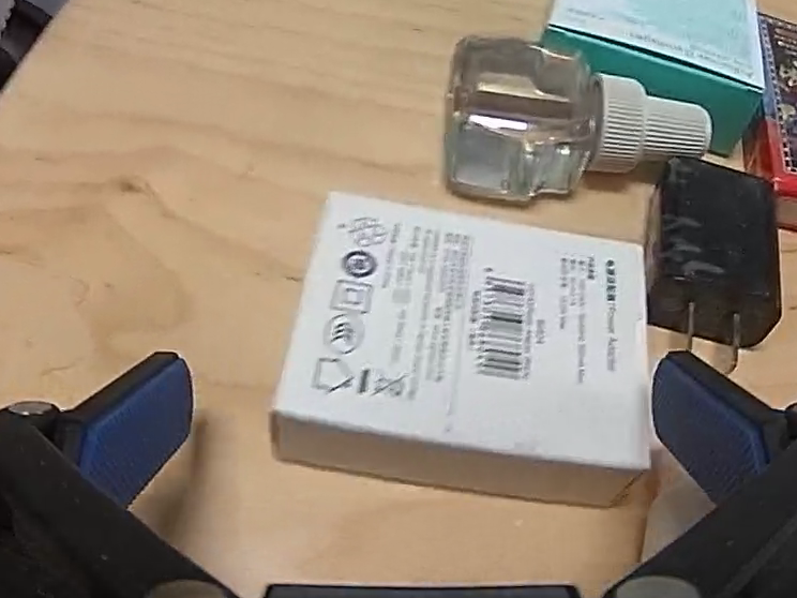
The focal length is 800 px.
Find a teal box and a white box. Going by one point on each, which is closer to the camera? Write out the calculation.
Teal box: pixel (658, 1), depth ≈ 24.7 cm
White box: pixel (466, 342), depth ≈ 16.4 cm
Compare the depths: 16.4 < 24.7
Answer: white box
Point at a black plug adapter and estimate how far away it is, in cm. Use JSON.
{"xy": [713, 269], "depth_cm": 19.0}
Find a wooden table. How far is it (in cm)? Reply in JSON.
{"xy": [236, 4], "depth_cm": 26.8}
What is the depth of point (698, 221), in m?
0.200
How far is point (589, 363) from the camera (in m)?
0.164
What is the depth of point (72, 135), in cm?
22.0
